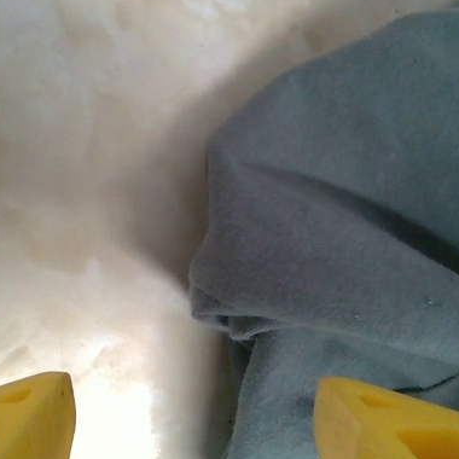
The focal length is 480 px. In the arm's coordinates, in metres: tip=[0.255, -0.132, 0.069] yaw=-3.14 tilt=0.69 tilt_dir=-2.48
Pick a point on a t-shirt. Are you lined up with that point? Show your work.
T-shirt: at (381, 197)
Going straight down, the gripper lands at: (90, 330)
Offset right in the image: about 0.089 m
Offset up in the image: about 0.040 m
Image right, in the arm's axes = (cos(yaw), sin(yaw)) = (cos(-3.14), sin(-3.14)) = (-1.000, -0.002)
Image up, in the arm's axes = (-sin(yaw), cos(yaw)) = (0.002, -1.000)
Move = offset right * image right + offset up * image up = 0.089 * (-1.000, -0.002) + 0.040 * (0.002, -1.000) = (-0.089, -0.040) m
Goal = tip + move = (0.255, -0.132) + (-0.089, -0.040) = (0.166, -0.172) m
Distance to move = sqrt((-0.089)^2 + (-0.040)^2) = 0.098 m
Lined up (within 0.02 m)? 0.098 >= 0.02, so no
